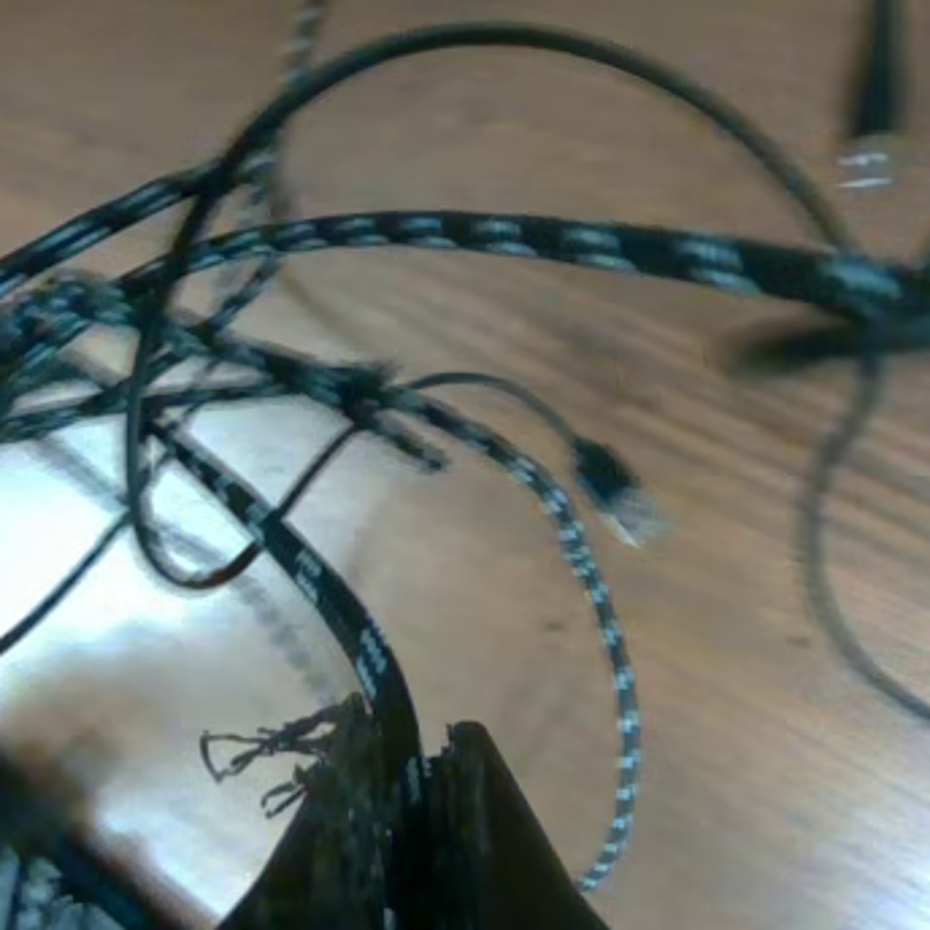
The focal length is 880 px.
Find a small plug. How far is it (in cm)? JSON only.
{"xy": [612, 487], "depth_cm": 30.3}
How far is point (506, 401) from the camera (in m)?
0.32
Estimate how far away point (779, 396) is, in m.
0.28
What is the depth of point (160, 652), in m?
0.42
